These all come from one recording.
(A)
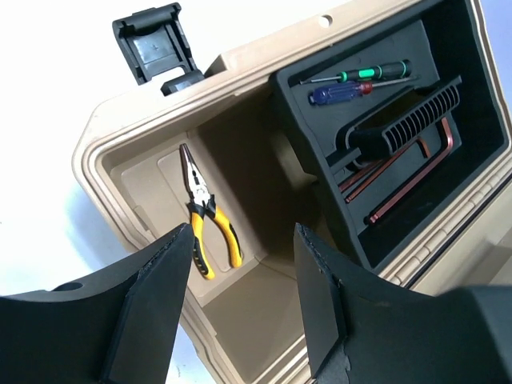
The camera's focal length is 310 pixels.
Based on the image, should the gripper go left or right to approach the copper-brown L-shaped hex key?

right

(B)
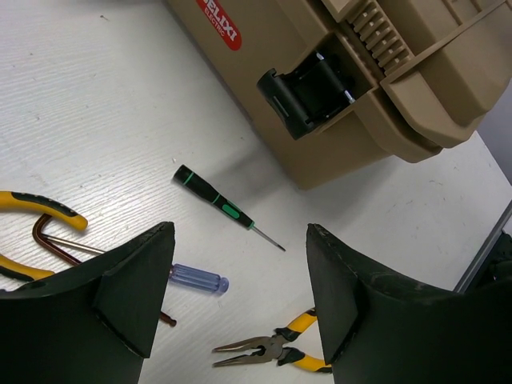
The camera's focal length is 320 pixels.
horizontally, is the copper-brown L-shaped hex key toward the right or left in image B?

left

